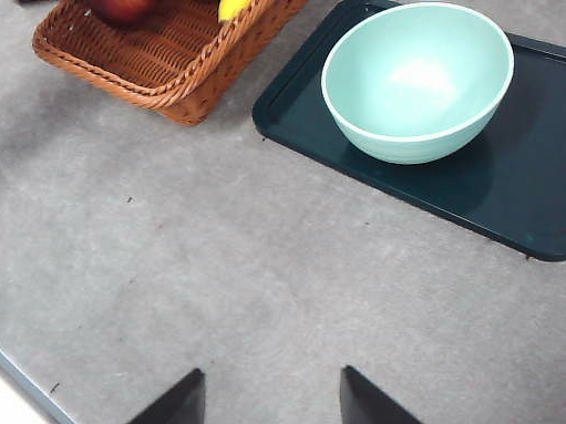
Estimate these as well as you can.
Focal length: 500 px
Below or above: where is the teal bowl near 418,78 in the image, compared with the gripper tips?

above

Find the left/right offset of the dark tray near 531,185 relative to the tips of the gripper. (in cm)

right 17.1 cm

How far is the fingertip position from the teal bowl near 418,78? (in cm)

33.2 cm

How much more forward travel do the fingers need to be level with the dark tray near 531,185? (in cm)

22.2 cm

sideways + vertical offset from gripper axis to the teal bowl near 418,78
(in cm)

right 11.3 cm; up 6.6 cm

